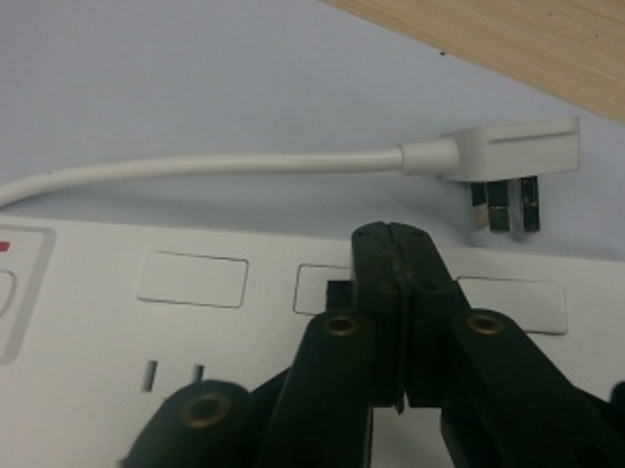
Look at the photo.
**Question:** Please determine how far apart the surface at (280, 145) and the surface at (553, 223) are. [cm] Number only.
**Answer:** 10.5

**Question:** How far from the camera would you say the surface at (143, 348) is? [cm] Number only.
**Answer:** 11.8

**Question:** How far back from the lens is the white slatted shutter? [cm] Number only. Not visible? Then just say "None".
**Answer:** None

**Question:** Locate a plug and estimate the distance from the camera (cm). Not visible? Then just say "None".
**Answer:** (500, 162), 11.6 cm

